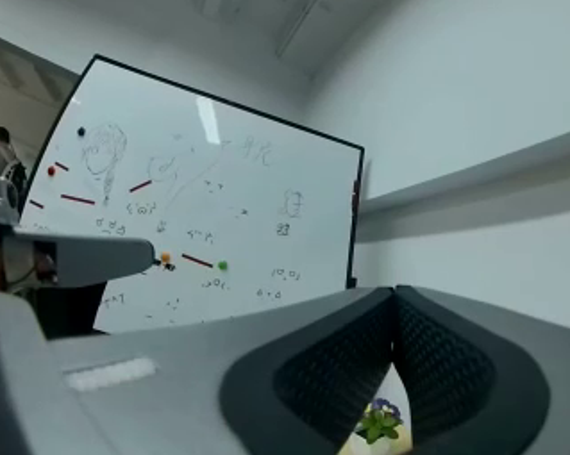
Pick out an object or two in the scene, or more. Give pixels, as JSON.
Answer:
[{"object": "flower", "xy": [383, 421]}]

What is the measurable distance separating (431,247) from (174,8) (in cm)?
296.8

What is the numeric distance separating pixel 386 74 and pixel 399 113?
34.7cm

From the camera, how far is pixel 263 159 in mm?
1020

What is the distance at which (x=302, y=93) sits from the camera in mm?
2508

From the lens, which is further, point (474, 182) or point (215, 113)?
point (215, 113)

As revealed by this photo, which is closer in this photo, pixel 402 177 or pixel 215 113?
pixel 402 177

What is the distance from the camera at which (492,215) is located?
2.201 feet

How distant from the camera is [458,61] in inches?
26.96

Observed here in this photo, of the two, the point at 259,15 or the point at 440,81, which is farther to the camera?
the point at 259,15

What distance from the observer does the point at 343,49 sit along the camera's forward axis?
6.395 ft

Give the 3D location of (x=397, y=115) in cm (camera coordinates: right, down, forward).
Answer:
(45.9, -47.4, 100.6)

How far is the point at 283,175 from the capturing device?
1032mm

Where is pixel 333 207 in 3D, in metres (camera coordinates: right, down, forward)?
(0.183, -0.073, 1.060)

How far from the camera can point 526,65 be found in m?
0.43

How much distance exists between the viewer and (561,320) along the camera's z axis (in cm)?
43.9

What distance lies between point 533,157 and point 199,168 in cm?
104.8

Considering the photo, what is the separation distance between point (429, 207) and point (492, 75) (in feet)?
1.83
